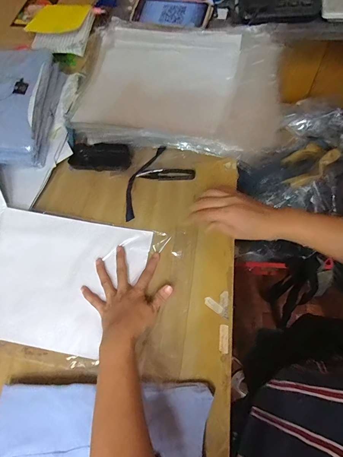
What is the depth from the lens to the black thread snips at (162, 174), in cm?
52.6
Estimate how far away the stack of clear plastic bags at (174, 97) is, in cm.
53.5
